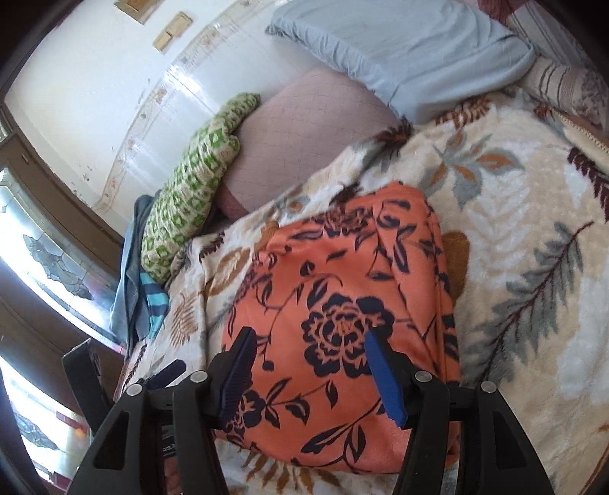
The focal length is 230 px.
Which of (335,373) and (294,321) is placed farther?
(294,321)

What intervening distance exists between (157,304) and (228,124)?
1.779 ft

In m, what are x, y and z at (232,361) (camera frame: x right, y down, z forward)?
(-0.031, 0.038, 0.086)

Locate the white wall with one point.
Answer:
(114,76)

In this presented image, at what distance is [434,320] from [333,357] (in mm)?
76

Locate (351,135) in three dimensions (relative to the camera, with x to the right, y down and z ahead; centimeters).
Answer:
(9.0, -28.0, 43.5)

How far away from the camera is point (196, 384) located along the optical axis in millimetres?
69

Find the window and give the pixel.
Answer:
[49, 244]

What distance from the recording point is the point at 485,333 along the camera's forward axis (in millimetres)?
132

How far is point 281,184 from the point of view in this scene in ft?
1.76

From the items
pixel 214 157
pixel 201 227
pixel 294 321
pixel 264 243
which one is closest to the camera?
pixel 294 321

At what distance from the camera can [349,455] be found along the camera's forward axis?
0.322 ft

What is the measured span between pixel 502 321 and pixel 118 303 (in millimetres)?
890

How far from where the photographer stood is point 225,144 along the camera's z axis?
0.45 m

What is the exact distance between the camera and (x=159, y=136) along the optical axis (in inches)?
28.00

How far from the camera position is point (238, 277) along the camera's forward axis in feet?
1.36

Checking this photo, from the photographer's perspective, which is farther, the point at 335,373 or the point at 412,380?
the point at 335,373

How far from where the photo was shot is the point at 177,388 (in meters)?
0.07

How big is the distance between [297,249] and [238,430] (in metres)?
0.20
